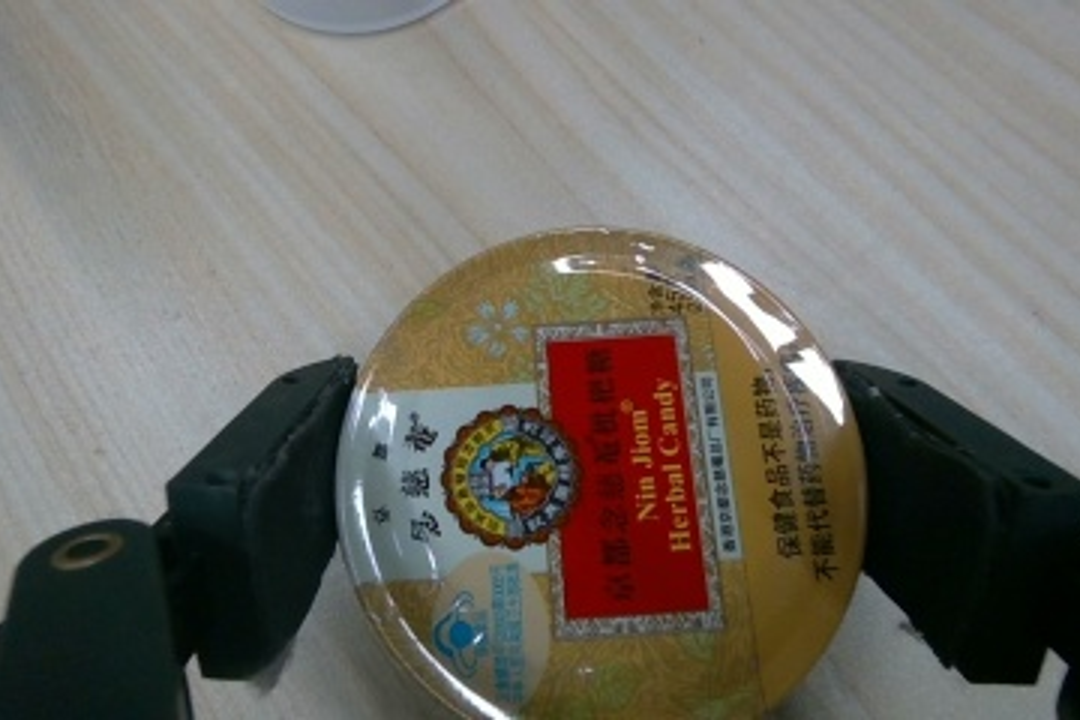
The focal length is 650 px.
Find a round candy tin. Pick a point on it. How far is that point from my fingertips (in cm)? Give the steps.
Where the fingertips would meet: pixel (584, 397), depth: about 11.2 cm
Round candy tin: pixel (601, 472), depth: about 7.5 cm
Ahead = object depth - fingertip depth = 7.5 - 11.2 = -3.7 cm
Right of the fingertips: about -0.1 cm
Down from the fingertips: about 0.6 cm
Total distance = sqrt(ahead^2 + right^2 + down^2) = sqrt((-3.7)^2 + (-0.1)^2 + 0.6^2) = 3.7 cm
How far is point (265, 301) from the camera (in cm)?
11.7
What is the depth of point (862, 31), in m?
0.132
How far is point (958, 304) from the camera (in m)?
0.114
